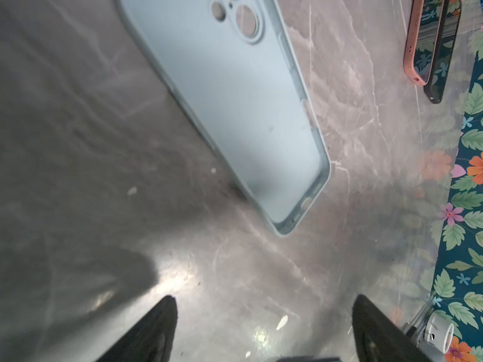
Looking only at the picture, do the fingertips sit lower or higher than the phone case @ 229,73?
Lower.
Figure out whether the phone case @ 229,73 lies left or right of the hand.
Left.
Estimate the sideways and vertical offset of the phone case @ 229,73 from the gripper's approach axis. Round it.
2 centimeters to the left; 9 centimeters up.
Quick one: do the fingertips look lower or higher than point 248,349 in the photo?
Higher.
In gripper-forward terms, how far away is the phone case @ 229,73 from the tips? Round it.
7 centimeters.
